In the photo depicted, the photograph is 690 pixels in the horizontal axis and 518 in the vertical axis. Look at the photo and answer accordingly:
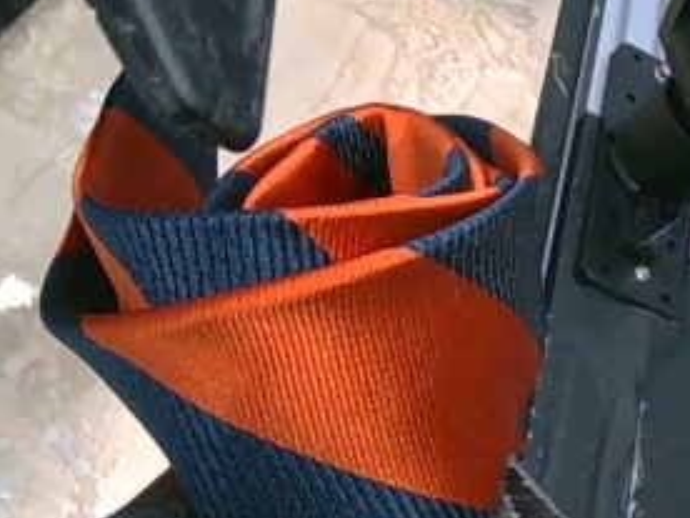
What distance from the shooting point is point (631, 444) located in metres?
0.50

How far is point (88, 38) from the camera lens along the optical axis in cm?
50.4

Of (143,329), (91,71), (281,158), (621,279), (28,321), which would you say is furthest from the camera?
(621,279)

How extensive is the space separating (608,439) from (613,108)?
224 millimetres

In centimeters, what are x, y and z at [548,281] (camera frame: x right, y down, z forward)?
(11.5, 1.3, 54.1)

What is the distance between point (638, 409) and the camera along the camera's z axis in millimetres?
509

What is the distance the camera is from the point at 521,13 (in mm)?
642

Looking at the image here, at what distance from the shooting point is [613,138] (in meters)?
0.59

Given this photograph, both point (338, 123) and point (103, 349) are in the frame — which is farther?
point (338, 123)

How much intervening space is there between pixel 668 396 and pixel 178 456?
0.46 metres

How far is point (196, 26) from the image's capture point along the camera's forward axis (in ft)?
0.38

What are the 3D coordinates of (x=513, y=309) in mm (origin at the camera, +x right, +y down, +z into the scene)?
(19, 6, 111)

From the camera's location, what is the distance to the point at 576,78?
631mm

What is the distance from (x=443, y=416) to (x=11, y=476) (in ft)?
1.07

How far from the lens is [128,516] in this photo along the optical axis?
104mm

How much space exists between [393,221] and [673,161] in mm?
484

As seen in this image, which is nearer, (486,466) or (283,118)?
(486,466)

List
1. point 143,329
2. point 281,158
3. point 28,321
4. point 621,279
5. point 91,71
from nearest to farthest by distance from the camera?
point 143,329 < point 281,158 < point 28,321 < point 91,71 < point 621,279

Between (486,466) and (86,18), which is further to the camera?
(86,18)

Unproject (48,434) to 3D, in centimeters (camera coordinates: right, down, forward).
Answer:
(-11.9, 7.1, 40.1)

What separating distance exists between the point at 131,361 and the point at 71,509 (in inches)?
12.41

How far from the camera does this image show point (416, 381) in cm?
10.0

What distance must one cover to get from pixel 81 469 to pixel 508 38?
38.4 centimetres
